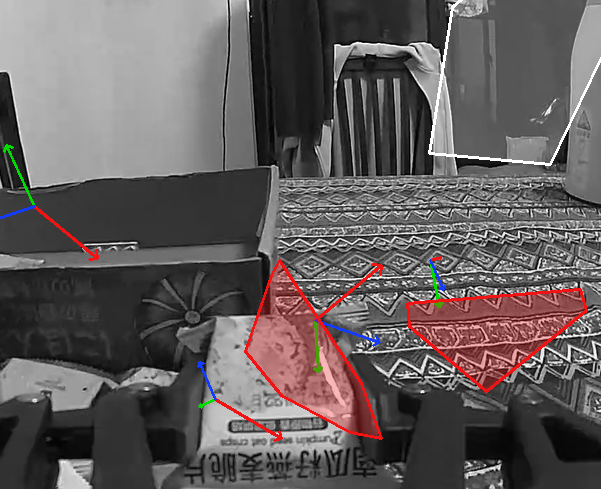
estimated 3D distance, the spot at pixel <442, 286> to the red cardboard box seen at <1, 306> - 12 inches
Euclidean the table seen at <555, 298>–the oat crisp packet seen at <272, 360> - 11 inches
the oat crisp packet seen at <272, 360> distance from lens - 5 inches
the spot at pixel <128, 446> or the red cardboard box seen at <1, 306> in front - the spot at pixel <128, 446>
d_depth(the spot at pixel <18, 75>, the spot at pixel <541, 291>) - 36 inches
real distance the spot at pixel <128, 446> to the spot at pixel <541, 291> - 14 inches
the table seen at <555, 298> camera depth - 13 inches
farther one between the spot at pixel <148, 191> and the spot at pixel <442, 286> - the spot at pixel <148, 191>
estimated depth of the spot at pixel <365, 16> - 78 inches
